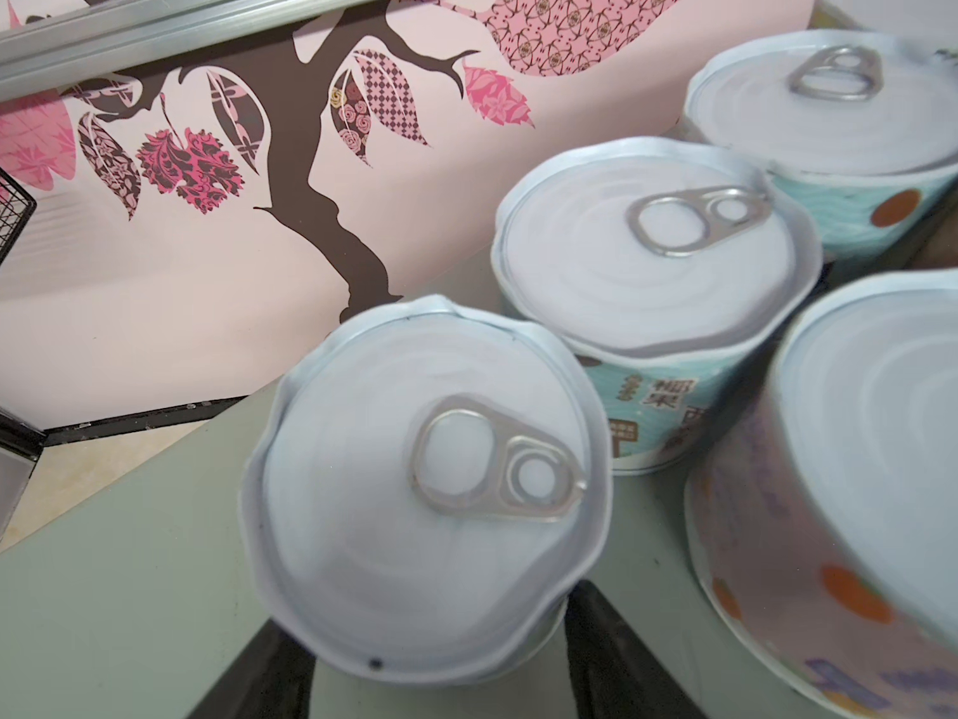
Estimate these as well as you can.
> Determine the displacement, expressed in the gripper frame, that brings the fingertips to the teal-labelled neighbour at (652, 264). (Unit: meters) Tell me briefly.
Shift 0.053 m right, 0.060 m up and 0.040 m forward.
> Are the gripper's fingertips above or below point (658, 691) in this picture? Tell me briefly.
In the picture, the gripper's fingertips are above point (658, 691).
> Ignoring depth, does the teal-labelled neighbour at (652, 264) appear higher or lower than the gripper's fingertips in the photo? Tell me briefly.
In the photo, the teal-labelled neighbour at (652, 264) appears higher than the gripper's fingertips.
